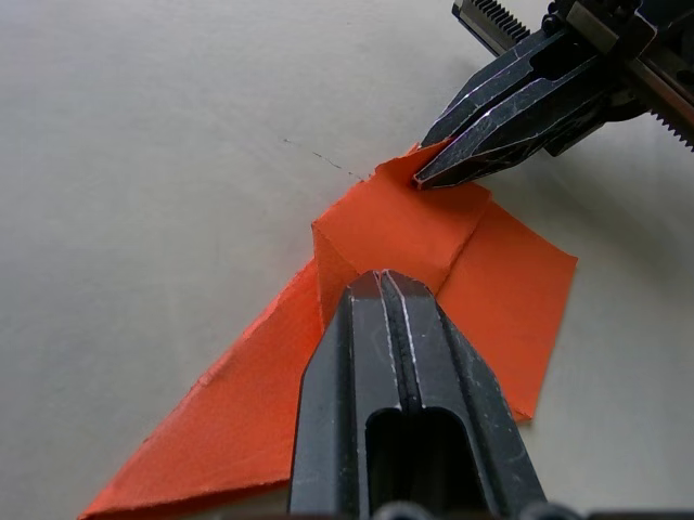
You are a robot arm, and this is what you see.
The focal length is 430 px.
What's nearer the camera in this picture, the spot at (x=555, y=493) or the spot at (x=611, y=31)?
the spot at (x=555, y=493)
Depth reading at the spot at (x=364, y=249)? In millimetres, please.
~114 millimetres
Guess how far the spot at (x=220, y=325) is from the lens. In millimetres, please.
~90 millimetres
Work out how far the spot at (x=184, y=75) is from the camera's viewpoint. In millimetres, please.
~126 millimetres
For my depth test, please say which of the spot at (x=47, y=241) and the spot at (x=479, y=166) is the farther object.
the spot at (x=479, y=166)
